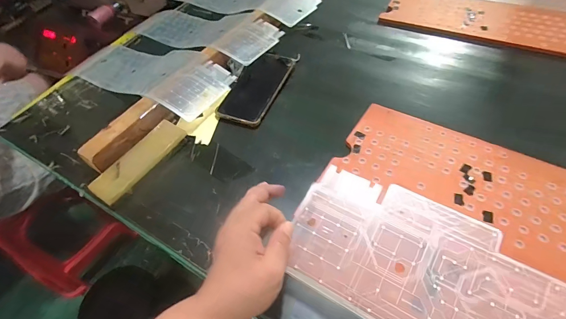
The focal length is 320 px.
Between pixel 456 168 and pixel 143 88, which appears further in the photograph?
pixel 143 88

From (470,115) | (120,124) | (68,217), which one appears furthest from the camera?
(68,217)

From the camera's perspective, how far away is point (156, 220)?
1.309 feet

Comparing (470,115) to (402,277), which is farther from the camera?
(470,115)

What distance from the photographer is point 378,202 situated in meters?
0.326

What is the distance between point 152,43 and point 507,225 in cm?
67.6

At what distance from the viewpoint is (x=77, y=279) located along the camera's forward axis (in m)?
1.122

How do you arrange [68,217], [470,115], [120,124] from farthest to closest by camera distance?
[68,217], [470,115], [120,124]

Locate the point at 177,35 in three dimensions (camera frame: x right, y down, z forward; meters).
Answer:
(-0.218, -0.258, 0.660)

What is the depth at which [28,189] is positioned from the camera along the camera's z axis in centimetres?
85.2

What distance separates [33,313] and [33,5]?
1.078 meters

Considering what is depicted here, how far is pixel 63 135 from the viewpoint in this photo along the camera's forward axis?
21.04 inches

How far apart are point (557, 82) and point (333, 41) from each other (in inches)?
14.80

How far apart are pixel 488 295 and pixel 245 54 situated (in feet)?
1.568

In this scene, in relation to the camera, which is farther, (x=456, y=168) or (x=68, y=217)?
(x=68, y=217)

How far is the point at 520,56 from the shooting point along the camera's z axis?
533 mm

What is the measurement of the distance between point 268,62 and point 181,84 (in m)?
0.152

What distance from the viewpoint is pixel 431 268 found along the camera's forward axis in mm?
293

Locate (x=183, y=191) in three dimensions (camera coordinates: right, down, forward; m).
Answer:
(-0.132, 0.042, 0.422)

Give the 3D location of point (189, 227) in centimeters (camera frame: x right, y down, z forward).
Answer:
(-11.4, 8.3, 38.9)

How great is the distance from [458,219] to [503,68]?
14.85 inches

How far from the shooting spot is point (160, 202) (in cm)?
41.5

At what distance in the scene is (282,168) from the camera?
433 millimetres
